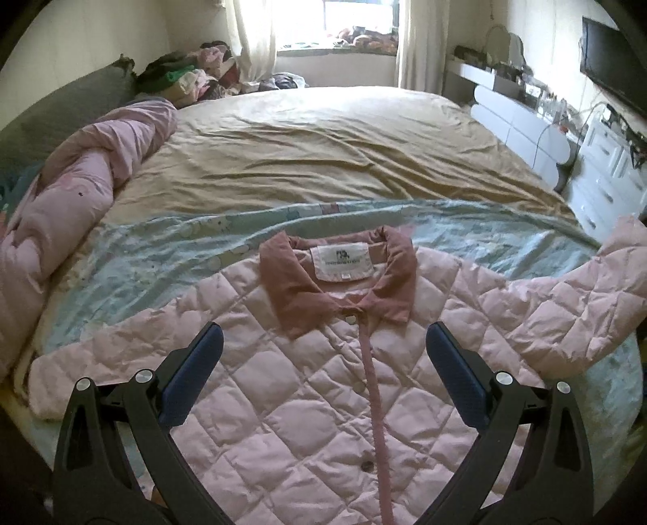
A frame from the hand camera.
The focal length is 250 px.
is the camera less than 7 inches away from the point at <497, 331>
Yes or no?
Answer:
no
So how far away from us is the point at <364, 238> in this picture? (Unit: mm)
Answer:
419 millimetres.
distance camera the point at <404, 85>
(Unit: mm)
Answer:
I'd estimate 1972 millimetres.
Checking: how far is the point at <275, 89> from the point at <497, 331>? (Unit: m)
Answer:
About 2.27 metres.
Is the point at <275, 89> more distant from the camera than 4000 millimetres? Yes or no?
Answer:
no
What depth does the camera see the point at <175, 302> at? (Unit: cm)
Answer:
The depth is 34 centimetres.
